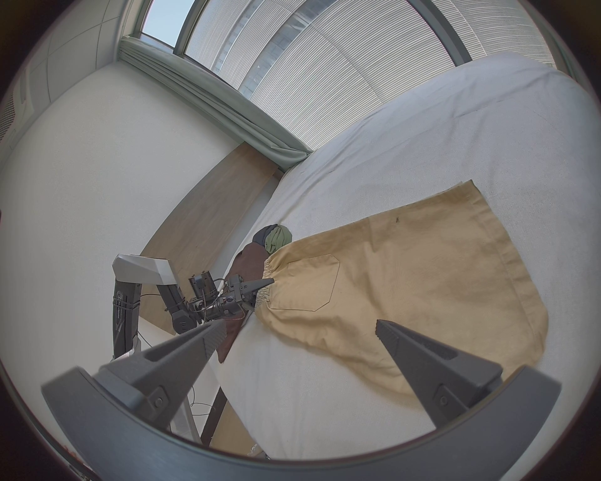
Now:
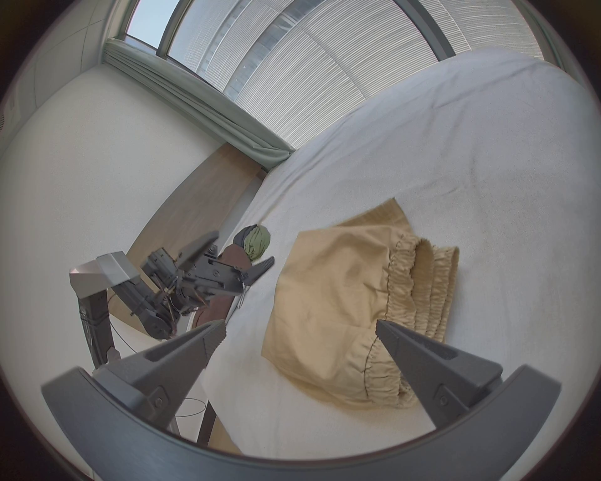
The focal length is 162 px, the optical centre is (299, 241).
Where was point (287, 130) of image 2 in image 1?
[305, 131]
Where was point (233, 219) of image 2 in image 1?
[250, 218]
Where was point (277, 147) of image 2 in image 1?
[295, 148]
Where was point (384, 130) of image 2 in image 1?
[405, 136]
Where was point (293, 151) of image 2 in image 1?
[310, 152]
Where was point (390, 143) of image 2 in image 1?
[412, 150]
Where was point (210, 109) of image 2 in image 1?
[229, 109]
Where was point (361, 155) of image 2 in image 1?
[383, 161]
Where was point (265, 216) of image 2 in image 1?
[285, 216]
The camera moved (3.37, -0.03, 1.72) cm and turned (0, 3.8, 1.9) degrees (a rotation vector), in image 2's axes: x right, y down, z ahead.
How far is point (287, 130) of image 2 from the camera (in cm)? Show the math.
Match in image 1: (305, 131)
Lens distortion: too large to triangulate
Depth by eye ≈ 112.2 cm
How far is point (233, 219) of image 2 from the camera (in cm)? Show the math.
Match in image 1: (250, 218)
Lens distortion: small
Without the rotation = (250, 218) rotated by (0, -3.8, -1.9) degrees = (237, 219)
Parallax in x = 237 - 233 = 4 px, too small to triangulate
Depth by eye ≈ 110.9 cm
